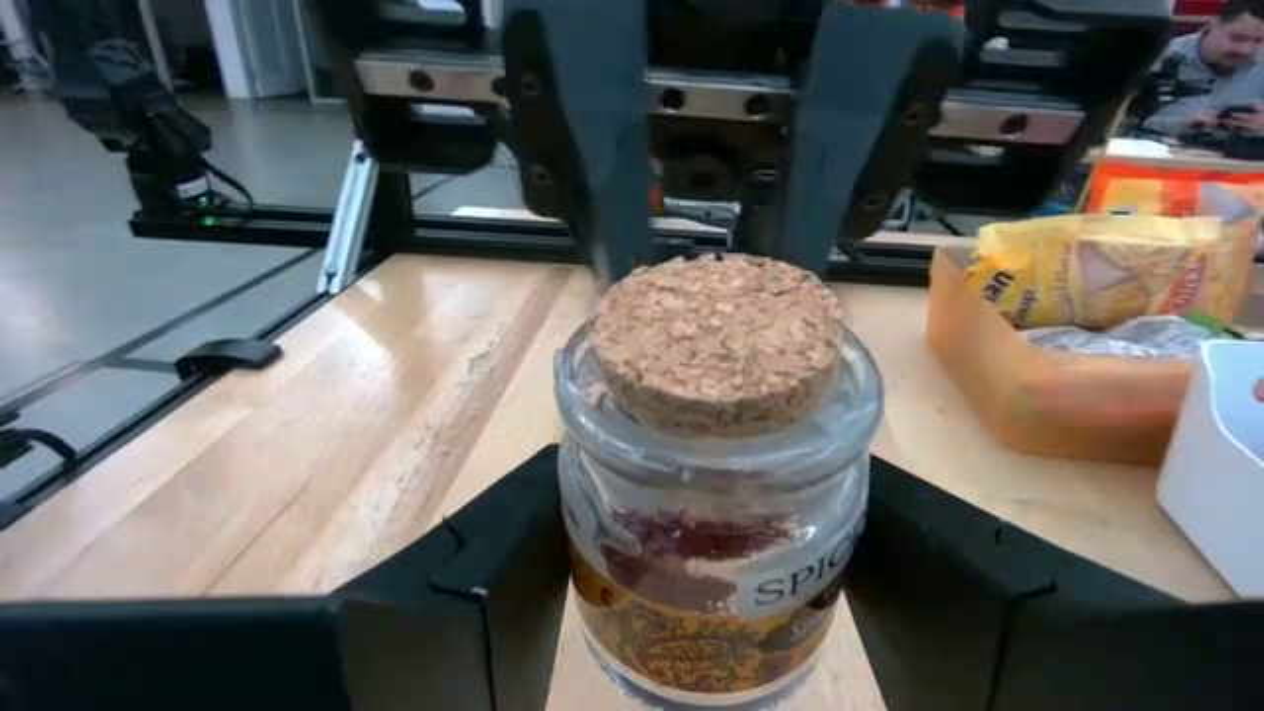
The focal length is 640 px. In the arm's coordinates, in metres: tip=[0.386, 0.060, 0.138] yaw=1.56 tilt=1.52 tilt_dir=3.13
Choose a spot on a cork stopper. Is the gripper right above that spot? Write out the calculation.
Cork stopper: at (717, 328)
Going straight down, the gripper lands: below the picture
Error right in the picture ≈ -0.002 m
Error up in the picture ≈ -0.023 m (measured in the arm's xy plane; from this camera angle, the point appears above the landing spot)
Picture right, in the arm's axes = (cos(yaw), sin(yaw)) = (cos(1.56), sin(1.56)) = (0.011, 1.000)
Picture up, in the arm's axes = (-sin(yaw), cos(yaw)) = (-1.000, 0.011)
Move = error right × picture right + error up × picture up = -0.002 × (0.011, 1.000) + (-0.023) × (-1.000, 0.011) = (0.023, -0.002) m
Target = tip + move = (0.386, 0.060) + (0.023, -0.002) = (0.409, 0.058) m
Length of the move = √(0.023² + (-0.002)²) = 0.023 m
Lined up (within 0.02 m)? 0.023 ≥ 0.02, so no
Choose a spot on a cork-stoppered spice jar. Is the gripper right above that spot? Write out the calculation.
Cork-stoppered spice jar: at (717, 384)
Going straight down, the gripper lands: below the picture
Error right in the picture ≈ -0.003 m
Error up in the picture ≈ -0.033 m (measured in the arm's xy plane; from this camera angle, the point appears above the landing spot)
Picture right, in the arm's axes = (cos(yaw), sin(yaw)) = (cos(1.56), sin(1.56)) = (0.011, 1.000)
Picture up, in the arm's axes = (-sin(yaw), cos(yaw)) = (-1.000, 0.011)
Move = error right × picture right + error up × picture up = -0.003 × (0.011, 1.000) + (-0.033) × (-1.000, 0.011) = (0.033, -0.003) m
Target = tip + move = (0.386, 0.060) + (0.033, -0.003) = (0.419, 0.057) m
Length of the move = √(0.033² + (-0.003)²) = 0.033 m
Lined up (within 0.02 m)? 0.033 ≥ 0.02, so no
